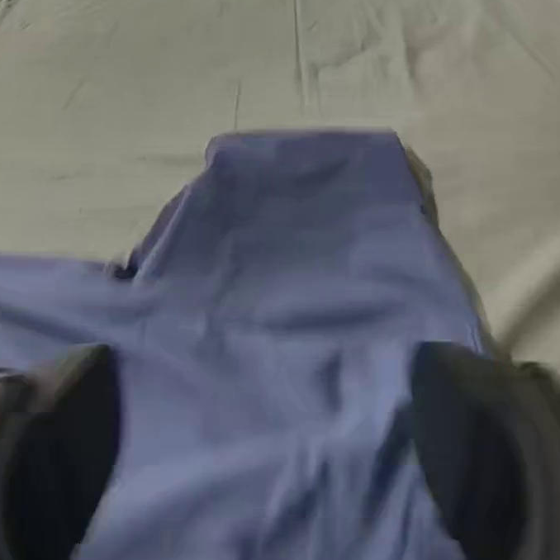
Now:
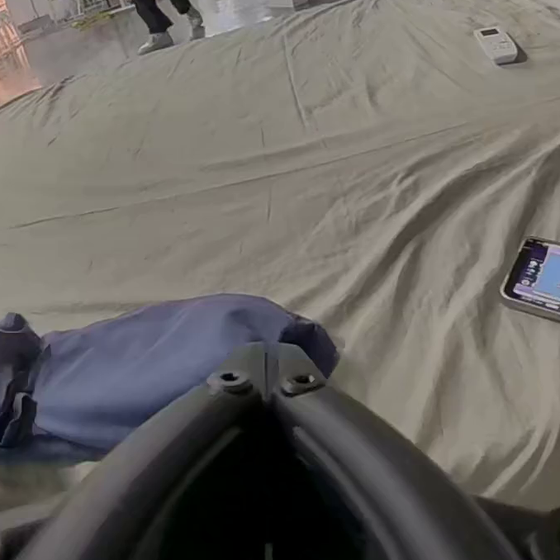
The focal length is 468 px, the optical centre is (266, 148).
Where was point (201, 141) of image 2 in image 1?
[149, 101]
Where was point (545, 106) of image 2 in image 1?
out of view
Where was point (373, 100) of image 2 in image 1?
[413, 71]
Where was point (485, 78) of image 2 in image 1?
out of view
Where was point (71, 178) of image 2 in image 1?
out of view
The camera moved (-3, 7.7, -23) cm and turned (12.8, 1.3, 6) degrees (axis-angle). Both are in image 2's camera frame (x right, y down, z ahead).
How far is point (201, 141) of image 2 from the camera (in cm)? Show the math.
In image 1: (149, 101)
Lens distortion: small
Without the rotation = (149, 101) rotated by (-12.8, -1.3, -6) degrees = (138, 219)
Parallax in y = 219 − 141 = 78 px
Pixels from centre = 219 − 148 = 71 px
Depth = (focal length × move down − pixels from centre × move ahead) ÷ parallax = (468 × 7.7 − 71 × (-23)) ÷ 78 = (3603.6 − (-1633)) ÷ 78 = 5236.6 ÷ 78 = 67.1 cm
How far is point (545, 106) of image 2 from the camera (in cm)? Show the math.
In image 1: out of view, so can't triangulate
Depth ≈ 51.4 cm
